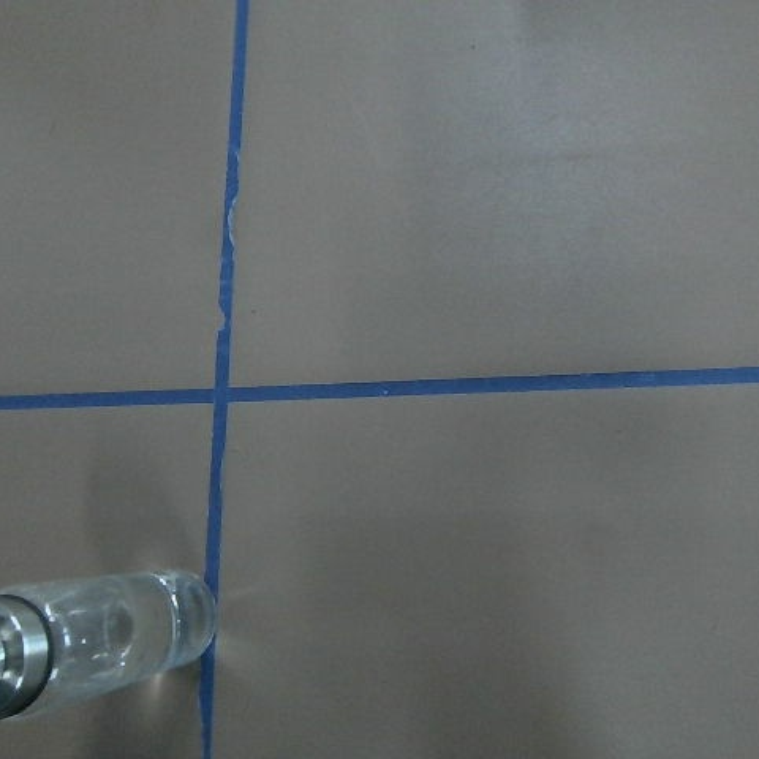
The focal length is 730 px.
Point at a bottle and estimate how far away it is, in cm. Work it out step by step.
Location: (40, 647)
Opposite edges: (70, 580), (86, 697)
Size in pixels = √((86 − 70)² + (697 − 580)²) = 118 px
Actual size ≈ 5.6 cm
Distance from the camera = focal length × actual size ÷ size in pixels = 730 × 5.6 ÷ 118 = 34.6 cm
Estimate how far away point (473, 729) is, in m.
0.437
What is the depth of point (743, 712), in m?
0.421
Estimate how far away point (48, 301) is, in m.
0.524
